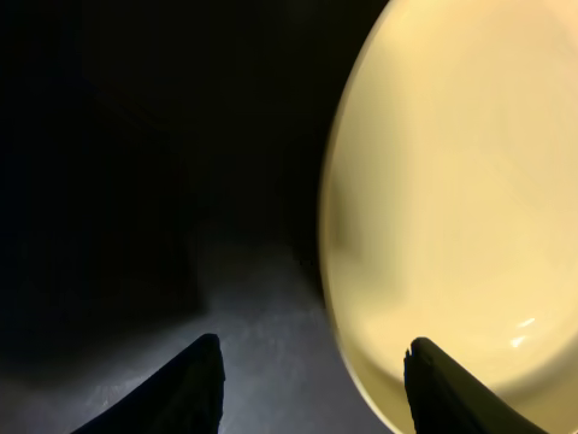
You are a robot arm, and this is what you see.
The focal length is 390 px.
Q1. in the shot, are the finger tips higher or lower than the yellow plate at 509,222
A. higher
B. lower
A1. B

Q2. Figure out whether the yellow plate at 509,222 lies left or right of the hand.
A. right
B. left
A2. A

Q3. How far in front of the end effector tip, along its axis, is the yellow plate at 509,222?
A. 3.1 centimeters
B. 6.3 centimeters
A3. B

